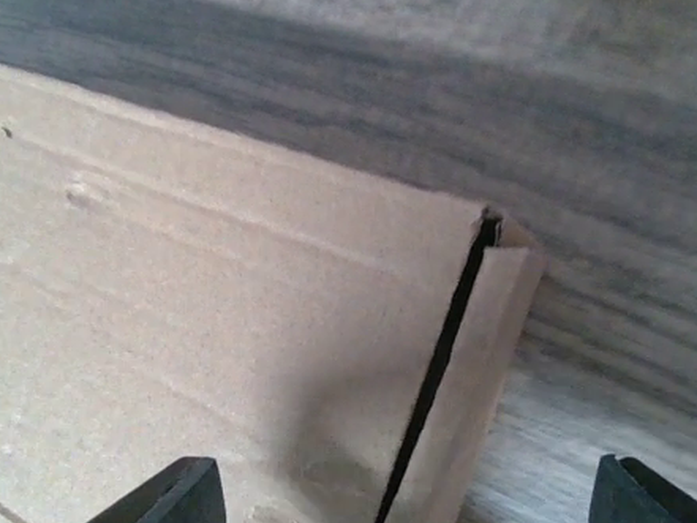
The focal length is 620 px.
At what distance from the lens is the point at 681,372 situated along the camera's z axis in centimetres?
12.5

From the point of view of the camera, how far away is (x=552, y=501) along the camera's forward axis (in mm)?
135

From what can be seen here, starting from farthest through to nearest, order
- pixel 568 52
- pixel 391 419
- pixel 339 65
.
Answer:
pixel 339 65, pixel 568 52, pixel 391 419

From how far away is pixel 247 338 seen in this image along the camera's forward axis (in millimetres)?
110

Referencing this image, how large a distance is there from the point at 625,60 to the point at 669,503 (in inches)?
3.84

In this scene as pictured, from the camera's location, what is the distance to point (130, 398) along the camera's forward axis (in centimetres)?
12.1

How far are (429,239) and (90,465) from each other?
3.22 inches

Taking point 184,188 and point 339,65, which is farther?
point 339,65

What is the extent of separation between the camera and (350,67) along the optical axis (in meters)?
0.161

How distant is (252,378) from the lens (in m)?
0.109

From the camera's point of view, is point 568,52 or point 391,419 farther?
point 568,52

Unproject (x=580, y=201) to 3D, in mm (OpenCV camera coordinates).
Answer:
(52, -14, 135)

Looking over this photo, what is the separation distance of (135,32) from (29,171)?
0.247ft

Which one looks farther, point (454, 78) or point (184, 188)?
point (454, 78)

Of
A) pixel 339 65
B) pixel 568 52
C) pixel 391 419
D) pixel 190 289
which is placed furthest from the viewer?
pixel 339 65

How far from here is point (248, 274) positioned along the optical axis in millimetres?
111

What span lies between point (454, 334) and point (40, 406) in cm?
9.0

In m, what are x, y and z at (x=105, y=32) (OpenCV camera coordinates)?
(-0.075, -0.071, 0.198)

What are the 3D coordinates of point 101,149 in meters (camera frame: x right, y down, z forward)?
(-0.050, -0.023, 0.129)

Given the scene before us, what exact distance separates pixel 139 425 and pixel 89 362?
18mm

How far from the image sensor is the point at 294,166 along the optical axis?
0.110 meters

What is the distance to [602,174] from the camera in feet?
0.437

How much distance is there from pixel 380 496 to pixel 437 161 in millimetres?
84
